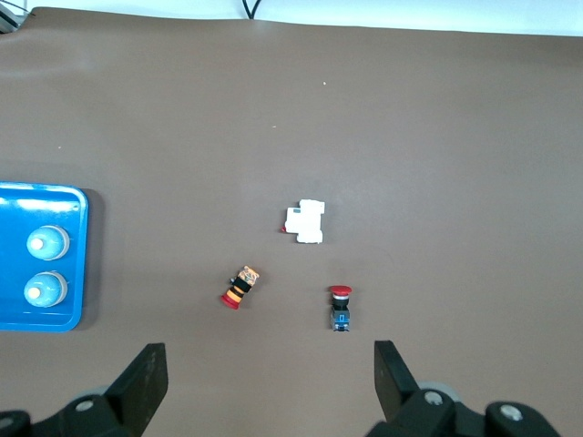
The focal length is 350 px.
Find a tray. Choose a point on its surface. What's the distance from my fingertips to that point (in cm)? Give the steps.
Where the fingertips would meet: pixel (270, 348), depth ≈ 16.4 cm
Tray: pixel (80, 264), depth ≈ 62.4 cm
Forward = object depth − fingertip depth = 62.4 − 16.4 = 46.0 cm
Right of the fingertips ≈ -36.9 cm
Down from the fingertips ≈ 2.0 cm
Distance = √(forward² + right² + down²) = √(46.0² + (-36.9)² + 2.0²) = 59.0 cm
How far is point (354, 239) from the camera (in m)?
0.67
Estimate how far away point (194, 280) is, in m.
0.66
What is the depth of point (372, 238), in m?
0.67
